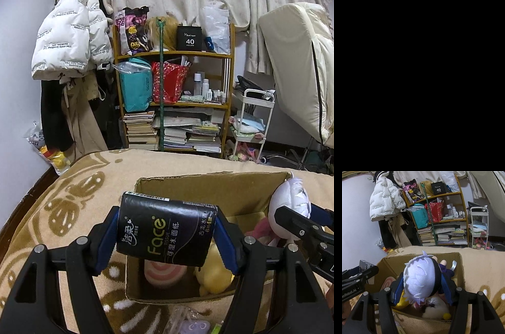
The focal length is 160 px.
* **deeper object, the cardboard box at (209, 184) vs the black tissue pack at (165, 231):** The cardboard box
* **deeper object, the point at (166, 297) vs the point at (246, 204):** The point at (246, 204)
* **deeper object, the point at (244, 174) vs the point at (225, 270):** The point at (244, 174)
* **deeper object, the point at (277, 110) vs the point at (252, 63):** The point at (277, 110)
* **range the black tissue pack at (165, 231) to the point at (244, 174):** 15.8 cm
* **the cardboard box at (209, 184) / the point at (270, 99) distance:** 77.7 cm
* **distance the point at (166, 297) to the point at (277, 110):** 143.4 cm
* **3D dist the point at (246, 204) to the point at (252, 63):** 103.3 cm
